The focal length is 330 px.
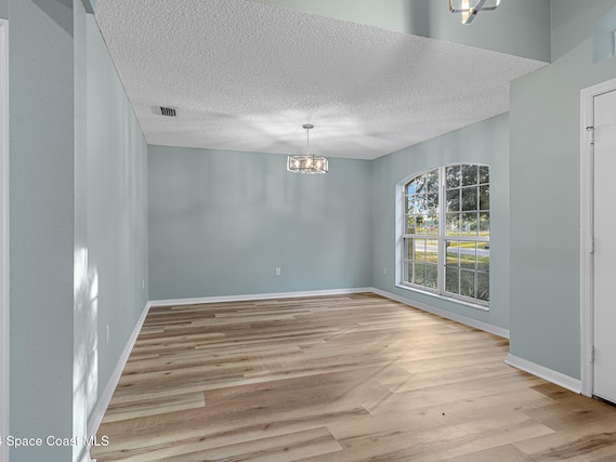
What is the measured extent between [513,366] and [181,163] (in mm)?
5042

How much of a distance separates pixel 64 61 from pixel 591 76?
3.26 meters

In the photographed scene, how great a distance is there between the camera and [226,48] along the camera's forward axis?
235 cm

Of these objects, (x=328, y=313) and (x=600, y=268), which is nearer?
(x=600, y=268)

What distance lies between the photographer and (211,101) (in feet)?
10.9

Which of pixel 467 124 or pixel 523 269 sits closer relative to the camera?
pixel 523 269

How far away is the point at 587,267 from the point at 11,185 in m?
3.47

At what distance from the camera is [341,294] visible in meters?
6.02

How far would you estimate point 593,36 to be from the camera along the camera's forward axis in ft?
7.75

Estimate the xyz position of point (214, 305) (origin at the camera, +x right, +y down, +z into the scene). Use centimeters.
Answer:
(-145, 116, 515)

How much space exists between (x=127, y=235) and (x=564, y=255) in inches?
146

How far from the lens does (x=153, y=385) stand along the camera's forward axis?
2.53 m

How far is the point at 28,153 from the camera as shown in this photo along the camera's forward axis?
1.46 meters

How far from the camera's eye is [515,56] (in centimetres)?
253

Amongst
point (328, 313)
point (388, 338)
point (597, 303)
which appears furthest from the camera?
point (328, 313)

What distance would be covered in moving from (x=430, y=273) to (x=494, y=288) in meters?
1.26

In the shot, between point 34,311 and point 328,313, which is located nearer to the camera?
point 34,311

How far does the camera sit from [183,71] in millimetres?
2697

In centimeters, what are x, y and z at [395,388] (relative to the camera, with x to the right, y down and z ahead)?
(66, 119, 249)

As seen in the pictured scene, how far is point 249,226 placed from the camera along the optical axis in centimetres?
563

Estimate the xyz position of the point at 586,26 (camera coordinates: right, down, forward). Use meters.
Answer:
(2.02, -1.49, 2.40)

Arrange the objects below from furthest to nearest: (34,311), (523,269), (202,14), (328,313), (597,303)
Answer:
1. (328,313)
2. (523,269)
3. (597,303)
4. (202,14)
5. (34,311)

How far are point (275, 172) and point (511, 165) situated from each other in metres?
3.68
